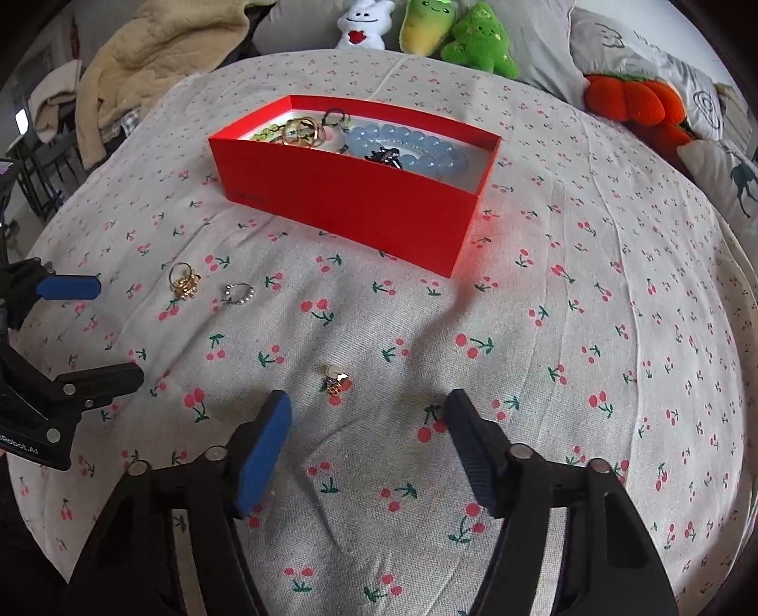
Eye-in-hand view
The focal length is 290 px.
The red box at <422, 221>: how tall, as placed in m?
0.052 m
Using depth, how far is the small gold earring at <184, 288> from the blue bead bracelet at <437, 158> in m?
0.175 m
